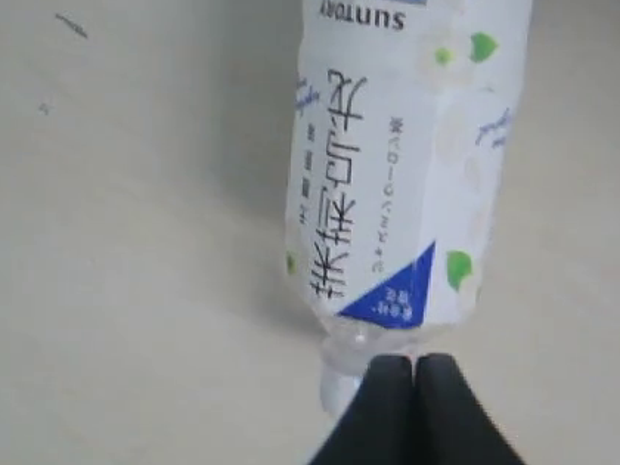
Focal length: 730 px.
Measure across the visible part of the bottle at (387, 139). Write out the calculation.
Actual span ≈ 5.8 cm
Endpoints: (295, 125), (502, 157)
Span in the image = √((502 - 295)² + (157 - 125)²) = 209 px
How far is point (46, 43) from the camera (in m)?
0.263
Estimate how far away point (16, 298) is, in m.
0.285
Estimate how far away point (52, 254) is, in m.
0.279
